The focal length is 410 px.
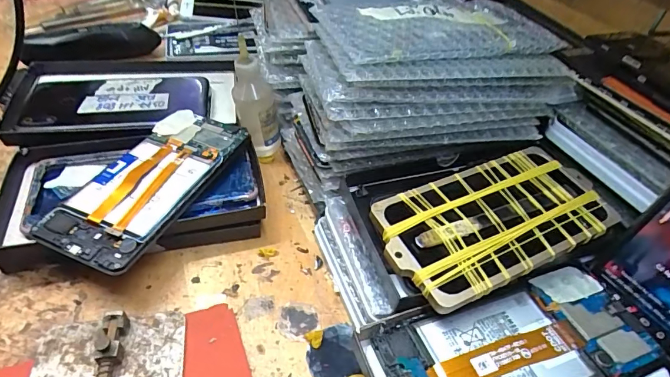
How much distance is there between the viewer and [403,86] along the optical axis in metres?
0.267

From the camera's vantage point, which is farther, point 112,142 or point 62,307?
point 112,142

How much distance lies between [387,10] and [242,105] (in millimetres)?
142

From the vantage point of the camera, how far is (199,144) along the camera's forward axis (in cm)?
32.4

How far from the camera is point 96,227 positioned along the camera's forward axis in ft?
0.863

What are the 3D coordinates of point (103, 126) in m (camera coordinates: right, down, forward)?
(-0.191, -0.051, 0.341)

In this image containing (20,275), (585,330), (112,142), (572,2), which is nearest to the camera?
(585,330)

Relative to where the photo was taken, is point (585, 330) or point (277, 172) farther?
point (277, 172)

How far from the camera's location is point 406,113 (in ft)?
0.903

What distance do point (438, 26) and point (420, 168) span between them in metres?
0.100

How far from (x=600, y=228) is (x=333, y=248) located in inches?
6.88

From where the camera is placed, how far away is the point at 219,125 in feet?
1.132

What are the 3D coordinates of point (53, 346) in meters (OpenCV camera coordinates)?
(-0.162, 0.091, 0.237)

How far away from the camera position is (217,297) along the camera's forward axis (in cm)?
28.0

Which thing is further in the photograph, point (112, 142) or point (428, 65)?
point (112, 142)

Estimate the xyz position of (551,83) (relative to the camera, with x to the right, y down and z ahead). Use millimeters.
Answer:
(153, -74, 291)

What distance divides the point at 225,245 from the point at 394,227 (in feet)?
0.443

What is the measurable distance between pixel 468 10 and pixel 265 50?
16.0 centimetres

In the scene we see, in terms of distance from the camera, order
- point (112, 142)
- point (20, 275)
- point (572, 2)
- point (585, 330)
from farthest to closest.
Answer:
1. point (572, 2)
2. point (112, 142)
3. point (20, 275)
4. point (585, 330)

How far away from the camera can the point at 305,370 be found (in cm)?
25.0

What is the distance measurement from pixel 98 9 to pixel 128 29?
0.445 feet

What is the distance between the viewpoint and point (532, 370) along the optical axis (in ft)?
0.722

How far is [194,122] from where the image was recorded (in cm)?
34.1
